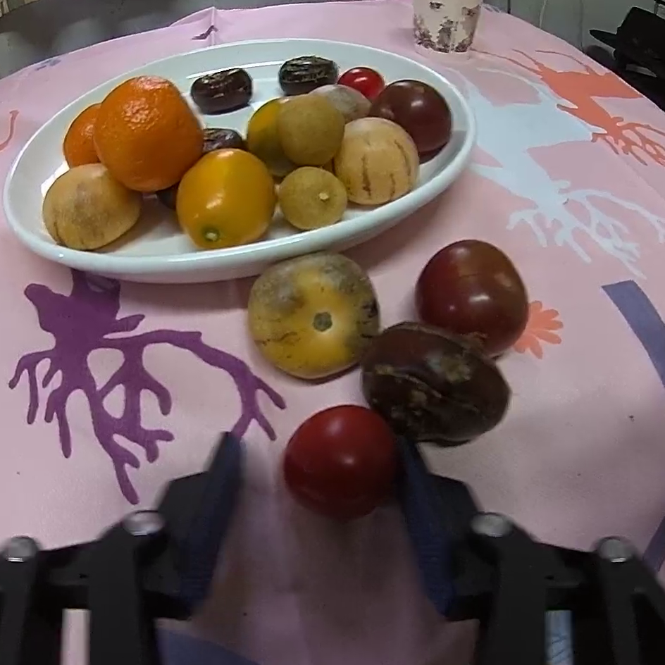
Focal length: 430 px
Is the mottled yellow fruit located at (313, 315) under 99mm across? Return a boolean.
Answer:
true
In the frame, is the dark plum-coloured tomato located at (473, 305) to the right or to the left of the small red tomato located at (341, 460)?
Answer:
right
To get to the mottled yellow fruit located at (313, 315) in this view, which way must the dark plum-coloured tomato located at (473, 305) slide, left or right?
Answer:
left
In image coordinates, must the dark plum-coloured tomato located at (473, 305) move up or down to reach the small red tomato located at (341, 460)?
Answer:
down
For grasp planning: is the width of the small red tomato located at (341, 460) more than 70mm? Return a boolean.
Answer:
false
Toward the mottled yellow fruit located at (313, 315), does the small red tomato located at (341, 460) need to move up or down in the image?
Answer:
up
